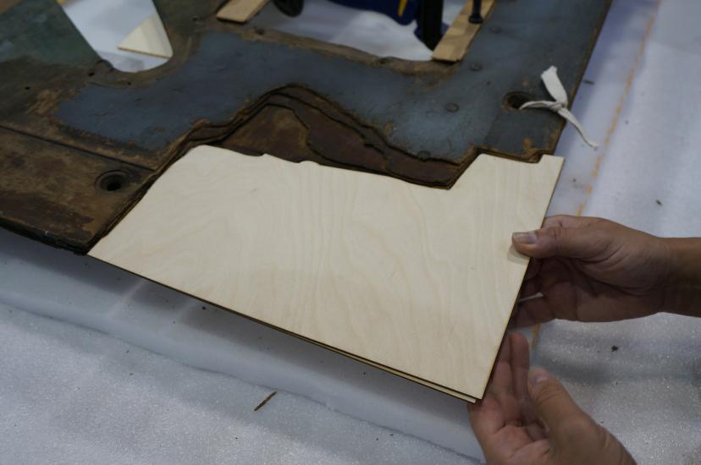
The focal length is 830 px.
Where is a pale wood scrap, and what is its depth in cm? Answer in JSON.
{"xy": [346, 254], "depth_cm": 61.2}
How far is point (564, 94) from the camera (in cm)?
70.8
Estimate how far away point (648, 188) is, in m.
0.798
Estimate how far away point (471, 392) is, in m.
0.549
